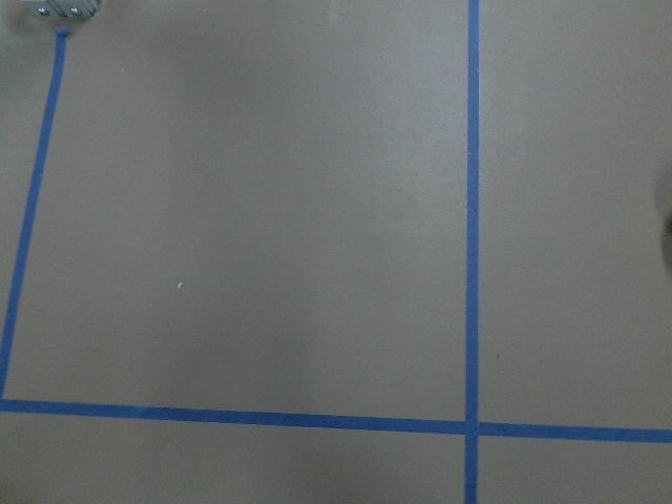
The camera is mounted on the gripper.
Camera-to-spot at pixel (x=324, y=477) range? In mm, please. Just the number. 378
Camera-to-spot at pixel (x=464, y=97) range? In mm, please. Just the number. 444
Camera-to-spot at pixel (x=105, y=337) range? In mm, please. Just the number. 406
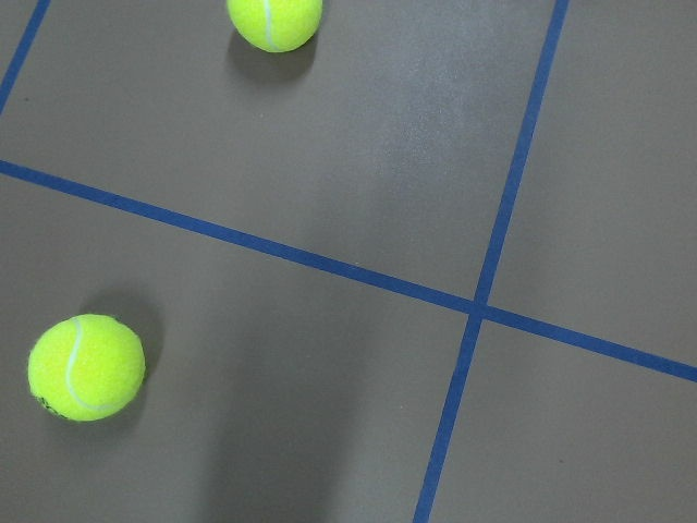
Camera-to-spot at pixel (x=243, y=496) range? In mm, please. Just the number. 350
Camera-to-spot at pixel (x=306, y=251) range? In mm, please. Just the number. 374
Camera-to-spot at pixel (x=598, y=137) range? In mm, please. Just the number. 381
